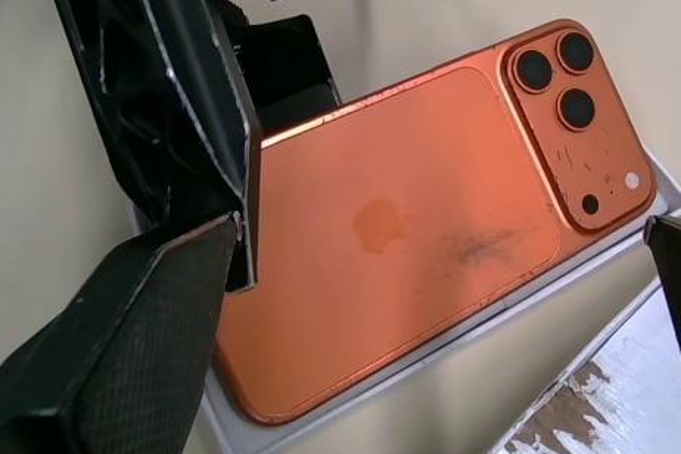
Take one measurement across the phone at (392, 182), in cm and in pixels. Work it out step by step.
Actual size ≈ 8.3 cm
Opposite edges: (350, 103), (467, 320)
Apparent size = sqrt((467 - 350)^2 + (320 - 103)^2) = 247 px
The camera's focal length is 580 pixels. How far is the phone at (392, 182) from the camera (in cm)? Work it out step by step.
Depth = focal length * actual size / apparent size = 580 * 8.3 / 247 = 19.5 cm
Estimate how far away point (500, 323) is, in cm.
20.0
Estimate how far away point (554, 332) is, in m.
0.201
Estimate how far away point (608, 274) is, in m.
0.211
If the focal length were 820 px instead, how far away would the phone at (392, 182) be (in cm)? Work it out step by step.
Depth = focal length * actual size / apparent size = 820 * 8.3 / 247 = 27.6 cm
